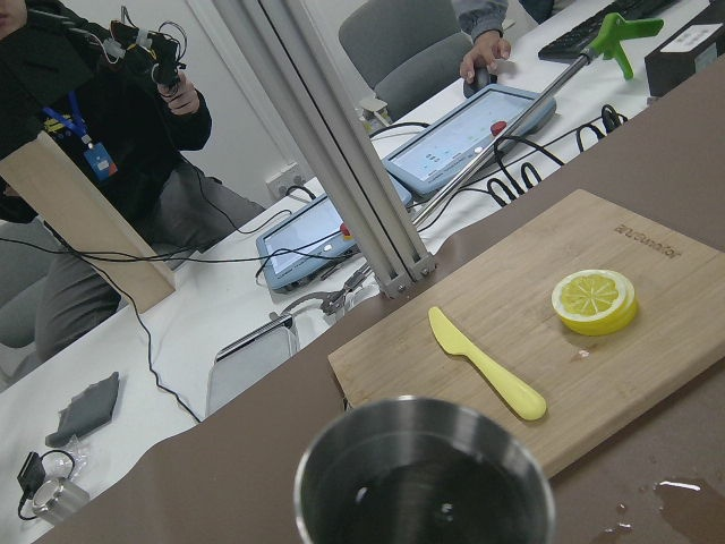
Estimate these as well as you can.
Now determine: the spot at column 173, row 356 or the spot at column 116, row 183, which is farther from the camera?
the spot at column 116, row 183
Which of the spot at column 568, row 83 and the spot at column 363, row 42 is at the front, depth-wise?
the spot at column 568, row 83
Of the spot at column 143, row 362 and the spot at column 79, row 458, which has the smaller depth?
the spot at column 79, row 458
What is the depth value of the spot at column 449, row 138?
about 100.7 cm
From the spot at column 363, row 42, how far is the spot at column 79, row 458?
about 158.1 cm
